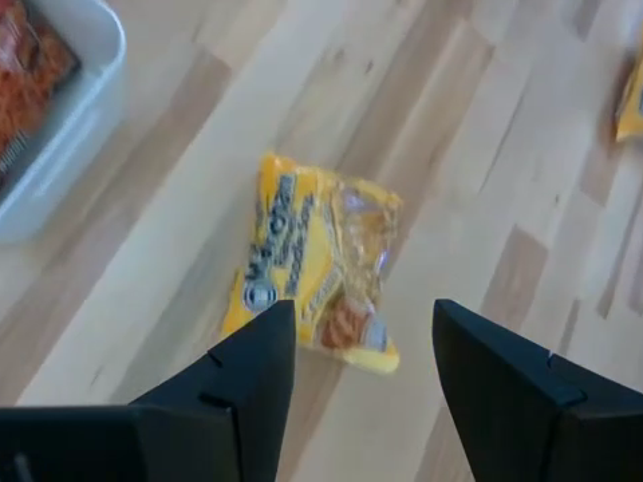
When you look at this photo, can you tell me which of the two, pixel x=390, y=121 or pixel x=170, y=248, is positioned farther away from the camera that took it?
Pixel x=390, y=121.
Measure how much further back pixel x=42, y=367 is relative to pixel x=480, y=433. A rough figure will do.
17 centimetres.
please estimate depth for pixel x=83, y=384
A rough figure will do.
26 centimetres.
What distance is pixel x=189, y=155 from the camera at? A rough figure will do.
30 centimetres.
